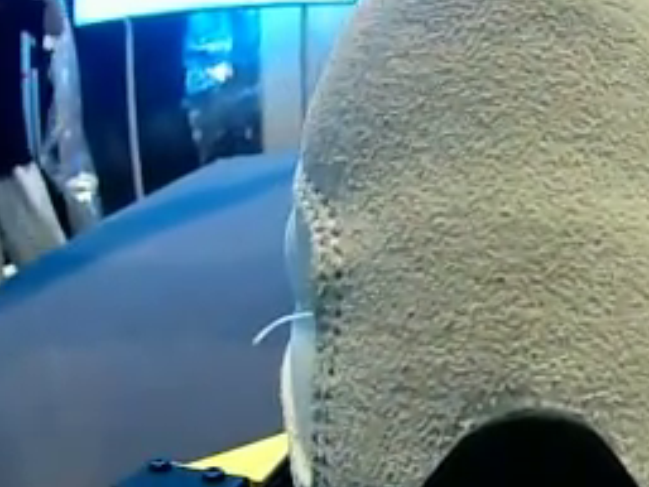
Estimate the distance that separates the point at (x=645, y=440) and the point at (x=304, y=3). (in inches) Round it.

about 75 in

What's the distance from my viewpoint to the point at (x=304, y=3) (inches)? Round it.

about 69 in

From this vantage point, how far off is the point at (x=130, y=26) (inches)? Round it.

about 66 in

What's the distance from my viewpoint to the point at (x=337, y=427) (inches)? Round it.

about 3 in

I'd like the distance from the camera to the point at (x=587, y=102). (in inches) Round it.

about 3 in

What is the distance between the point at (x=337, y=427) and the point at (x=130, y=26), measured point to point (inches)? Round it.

about 76 in

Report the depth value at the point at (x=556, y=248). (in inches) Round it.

about 3 in

